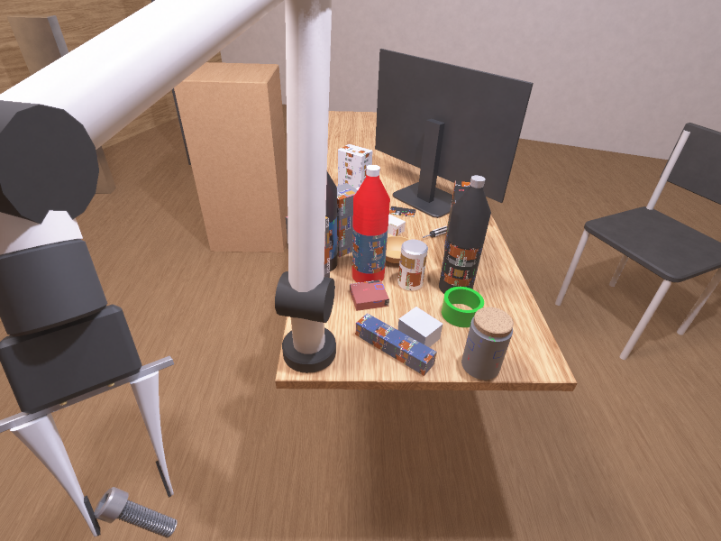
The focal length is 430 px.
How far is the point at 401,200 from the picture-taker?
149.5 cm

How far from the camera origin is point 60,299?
317mm

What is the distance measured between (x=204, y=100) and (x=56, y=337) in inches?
72.23

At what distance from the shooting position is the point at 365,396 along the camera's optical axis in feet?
5.44

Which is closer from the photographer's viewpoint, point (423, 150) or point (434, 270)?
point (434, 270)

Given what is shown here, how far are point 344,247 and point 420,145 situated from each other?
0.49 metres

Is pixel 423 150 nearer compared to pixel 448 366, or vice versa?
pixel 448 366

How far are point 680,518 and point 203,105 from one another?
2357mm

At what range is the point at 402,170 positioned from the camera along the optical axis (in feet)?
5.60

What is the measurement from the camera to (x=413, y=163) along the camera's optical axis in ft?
4.91

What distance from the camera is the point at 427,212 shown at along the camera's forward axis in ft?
4.67

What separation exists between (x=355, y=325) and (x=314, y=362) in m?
0.14

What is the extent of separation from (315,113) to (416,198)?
885 millimetres

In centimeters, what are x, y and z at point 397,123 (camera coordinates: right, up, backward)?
(12.9, 50.9, -147.4)

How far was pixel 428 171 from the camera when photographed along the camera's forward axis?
1422 millimetres

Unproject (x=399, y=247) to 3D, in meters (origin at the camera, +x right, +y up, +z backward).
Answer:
(0.115, 0.067, -1.251)

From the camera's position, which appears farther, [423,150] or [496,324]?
[423,150]

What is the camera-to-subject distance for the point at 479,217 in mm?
950

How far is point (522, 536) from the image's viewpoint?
1.27m

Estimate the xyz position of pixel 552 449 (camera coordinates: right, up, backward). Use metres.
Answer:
(0.677, -0.630, -1.501)

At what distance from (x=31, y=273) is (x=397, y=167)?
1.54 metres

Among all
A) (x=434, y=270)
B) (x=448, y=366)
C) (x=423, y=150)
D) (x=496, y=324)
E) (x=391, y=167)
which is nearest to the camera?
(x=496, y=324)

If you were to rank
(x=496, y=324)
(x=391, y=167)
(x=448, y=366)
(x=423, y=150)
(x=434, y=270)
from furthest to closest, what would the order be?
(x=391, y=167) → (x=423, y=150) → (x=434, y=270) → (x=448, y=366) → (x=496, y=324)
